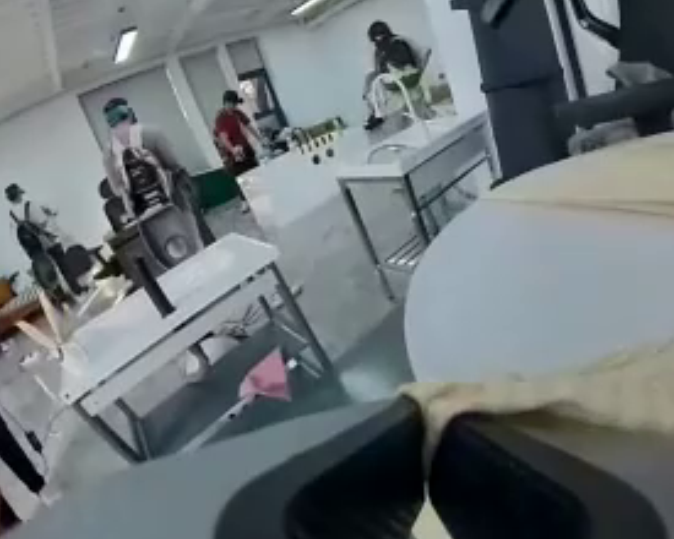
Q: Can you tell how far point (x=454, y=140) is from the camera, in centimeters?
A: Depth: 150 cm.
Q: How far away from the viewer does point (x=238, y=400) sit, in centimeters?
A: Looks like 119 cm.
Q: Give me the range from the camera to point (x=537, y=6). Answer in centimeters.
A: It's about 82 cm away.
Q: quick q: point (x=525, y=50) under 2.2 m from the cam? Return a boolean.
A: True
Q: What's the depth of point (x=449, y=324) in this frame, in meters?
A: About 0.28 m from the camera.
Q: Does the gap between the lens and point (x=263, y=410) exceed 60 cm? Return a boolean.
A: True
